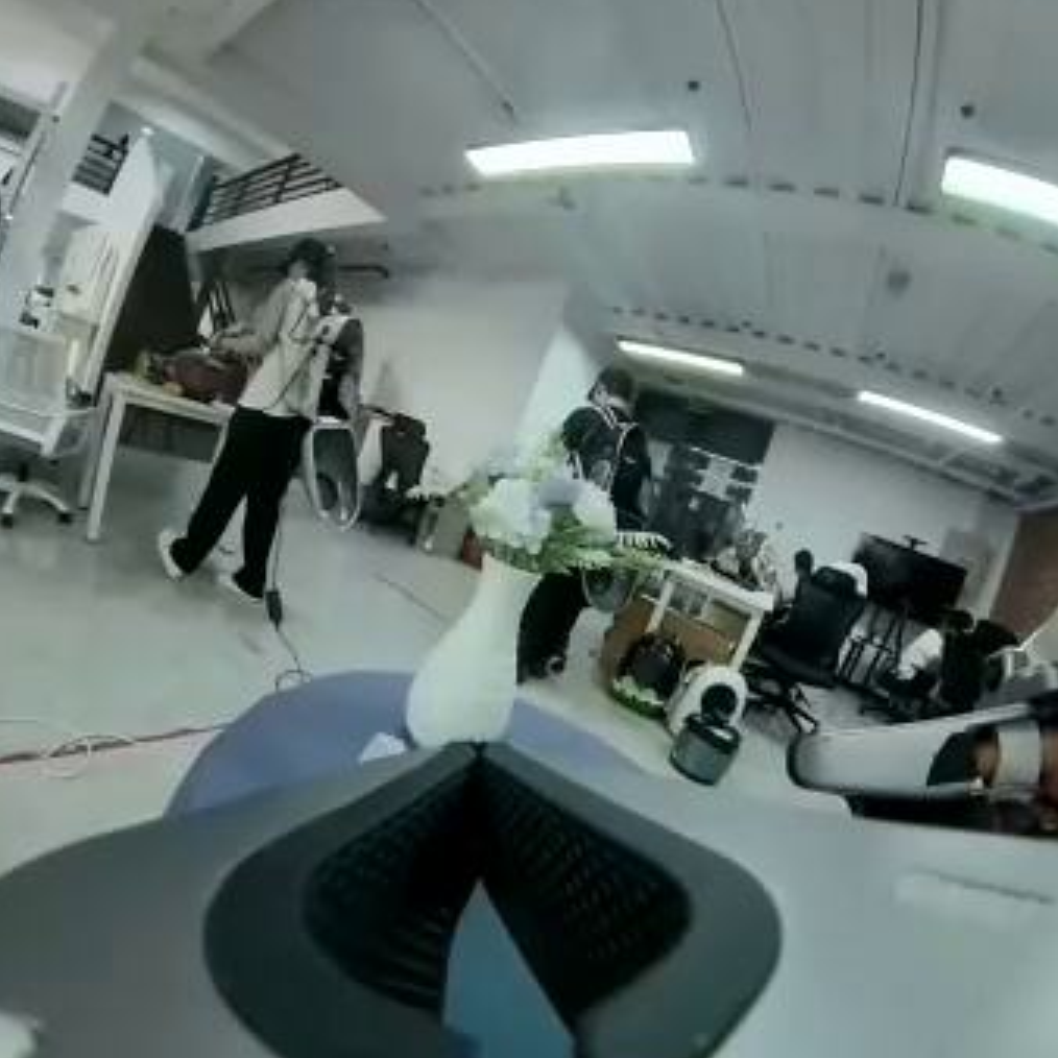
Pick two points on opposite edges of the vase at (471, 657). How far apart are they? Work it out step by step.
Real span ≈ 7.5 cm
Edge pixels: (436, 645), (513, 671)
Span in the image = √((513 - 436)² + (671 - 645)²) = 81 px
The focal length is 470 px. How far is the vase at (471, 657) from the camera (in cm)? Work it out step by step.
Distance from the camera = focal length · real span / span in the image = 470 · 7.5 / 81 = 43.5 cm
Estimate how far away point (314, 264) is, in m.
1.775
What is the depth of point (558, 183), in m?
2.608
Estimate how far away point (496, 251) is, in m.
3.884
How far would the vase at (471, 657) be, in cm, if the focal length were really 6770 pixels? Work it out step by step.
Distance from the camera = focal length · real span / span in the image = 6770 · 7.5 / 81 = 626.9 cm
